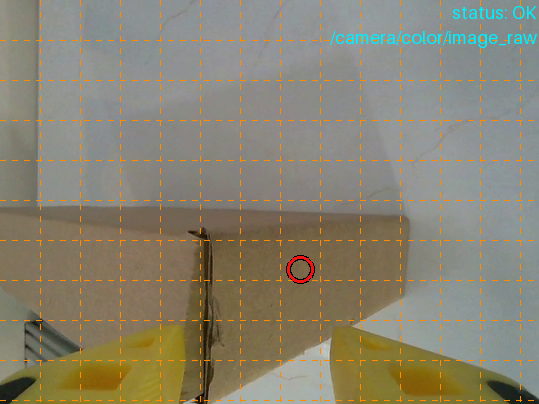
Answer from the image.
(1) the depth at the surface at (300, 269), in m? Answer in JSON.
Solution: {"result_m": 0.132}
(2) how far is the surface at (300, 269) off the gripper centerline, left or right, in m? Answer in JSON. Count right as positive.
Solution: {"right_m": 0.016}
